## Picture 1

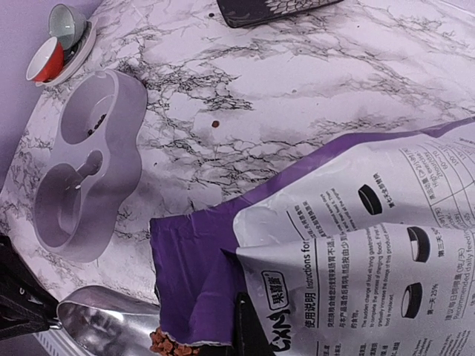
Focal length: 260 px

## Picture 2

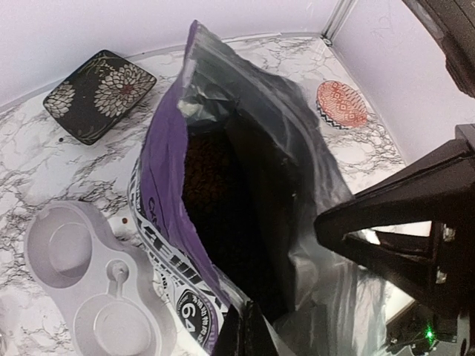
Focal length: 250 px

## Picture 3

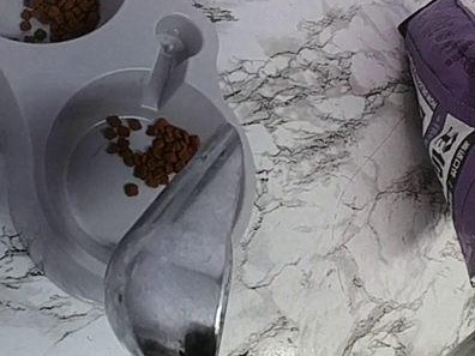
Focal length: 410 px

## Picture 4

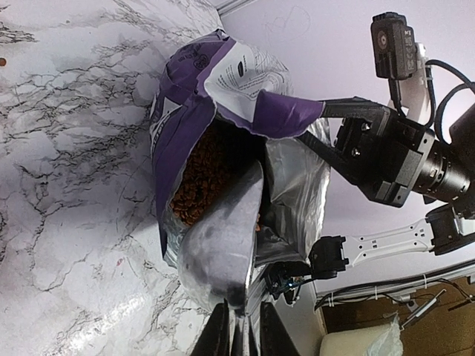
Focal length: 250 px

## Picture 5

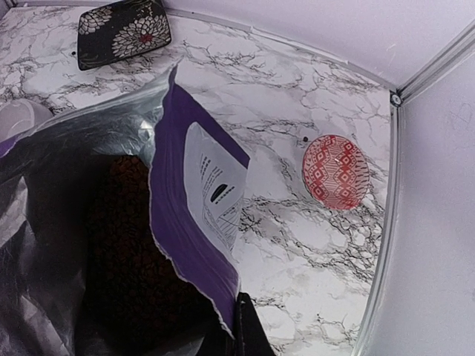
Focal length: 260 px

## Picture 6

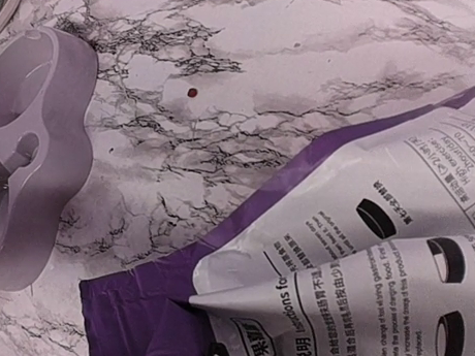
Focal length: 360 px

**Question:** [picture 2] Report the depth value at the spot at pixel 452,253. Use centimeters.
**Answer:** approximately 7 cm

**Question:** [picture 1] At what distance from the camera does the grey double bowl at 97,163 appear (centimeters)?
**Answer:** approximately 31 cm

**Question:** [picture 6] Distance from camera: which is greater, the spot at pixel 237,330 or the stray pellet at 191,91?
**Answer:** the stray pellet at 191,91

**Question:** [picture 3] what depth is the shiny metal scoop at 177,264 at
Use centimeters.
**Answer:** approximately 10 cm

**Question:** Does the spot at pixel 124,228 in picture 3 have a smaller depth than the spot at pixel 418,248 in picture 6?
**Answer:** nope

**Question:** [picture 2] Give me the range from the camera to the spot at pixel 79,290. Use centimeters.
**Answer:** approximately 27 cm

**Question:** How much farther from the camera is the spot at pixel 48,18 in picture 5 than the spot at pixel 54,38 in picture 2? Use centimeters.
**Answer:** 10 cm

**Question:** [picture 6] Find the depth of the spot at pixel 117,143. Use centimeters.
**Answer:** approximately 33 cm

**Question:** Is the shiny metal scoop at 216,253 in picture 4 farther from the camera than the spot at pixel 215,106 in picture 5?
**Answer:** nope

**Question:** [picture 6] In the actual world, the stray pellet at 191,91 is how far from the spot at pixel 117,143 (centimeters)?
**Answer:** approximately 9 cm

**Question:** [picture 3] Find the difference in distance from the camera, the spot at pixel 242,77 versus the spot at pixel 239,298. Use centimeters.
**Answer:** approximately 5 cm

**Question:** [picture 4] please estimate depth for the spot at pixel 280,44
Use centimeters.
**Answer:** approximately 67 cm

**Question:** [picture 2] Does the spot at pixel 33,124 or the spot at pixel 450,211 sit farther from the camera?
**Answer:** the spot at pixel 33,124

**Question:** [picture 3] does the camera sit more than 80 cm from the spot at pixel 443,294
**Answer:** nope

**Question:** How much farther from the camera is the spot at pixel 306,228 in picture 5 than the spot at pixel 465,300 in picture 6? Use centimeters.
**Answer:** 31 cm

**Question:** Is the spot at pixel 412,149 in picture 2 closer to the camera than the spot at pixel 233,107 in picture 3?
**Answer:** nope

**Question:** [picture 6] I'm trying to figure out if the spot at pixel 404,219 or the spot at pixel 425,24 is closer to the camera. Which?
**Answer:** the spot at pixel 404,219

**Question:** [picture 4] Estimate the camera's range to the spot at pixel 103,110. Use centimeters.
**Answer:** approximately 24 cm

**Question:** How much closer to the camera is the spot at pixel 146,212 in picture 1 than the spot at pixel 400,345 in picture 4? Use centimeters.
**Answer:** 19 cm

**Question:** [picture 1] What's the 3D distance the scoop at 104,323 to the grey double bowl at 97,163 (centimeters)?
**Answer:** approximately 23 cm

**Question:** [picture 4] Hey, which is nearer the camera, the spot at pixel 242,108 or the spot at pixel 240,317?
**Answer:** the spot at pixel 240,317

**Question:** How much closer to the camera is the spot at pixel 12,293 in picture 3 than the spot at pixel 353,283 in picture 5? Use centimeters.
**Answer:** 16 cm

